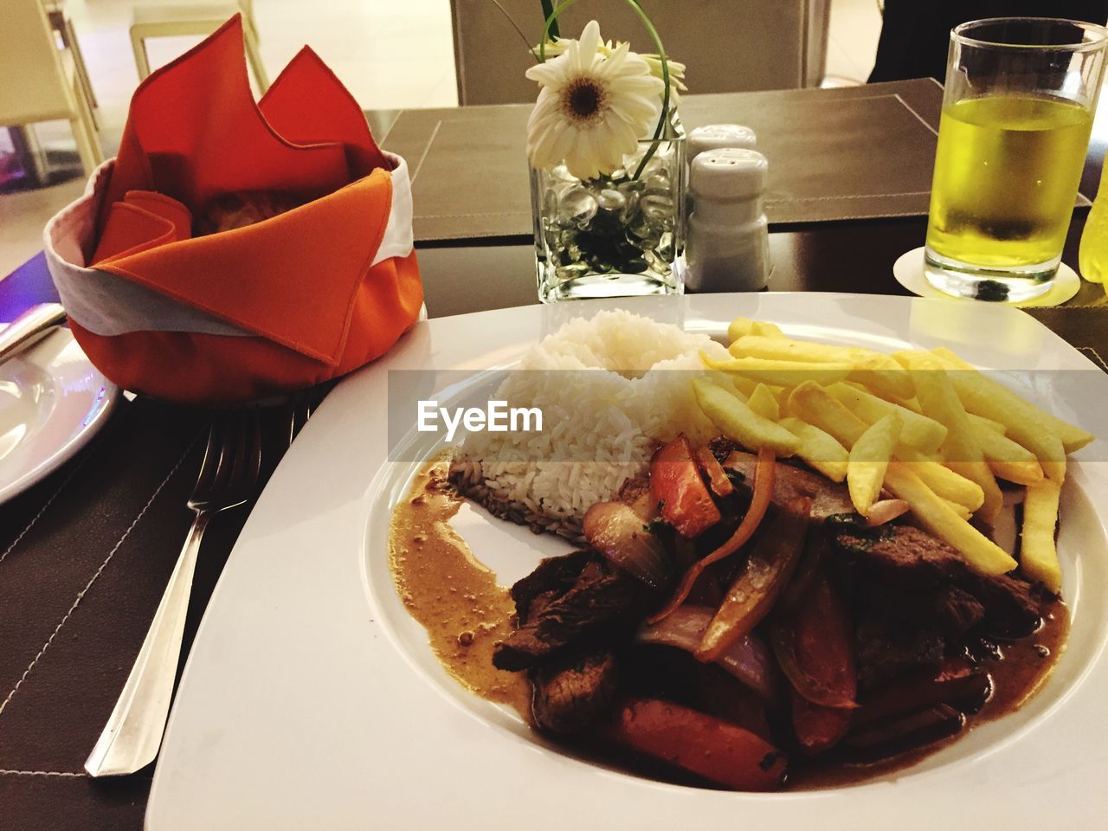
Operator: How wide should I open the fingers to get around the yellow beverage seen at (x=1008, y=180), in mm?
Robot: 66 mm.
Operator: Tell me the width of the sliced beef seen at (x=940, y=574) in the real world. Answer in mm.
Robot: 25 mm.
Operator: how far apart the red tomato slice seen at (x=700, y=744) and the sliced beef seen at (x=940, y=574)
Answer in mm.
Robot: 92 mm.
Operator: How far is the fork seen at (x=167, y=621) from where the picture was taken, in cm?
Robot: 42.8 cm.
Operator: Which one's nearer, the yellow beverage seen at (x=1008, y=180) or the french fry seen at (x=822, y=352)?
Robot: The french fry.
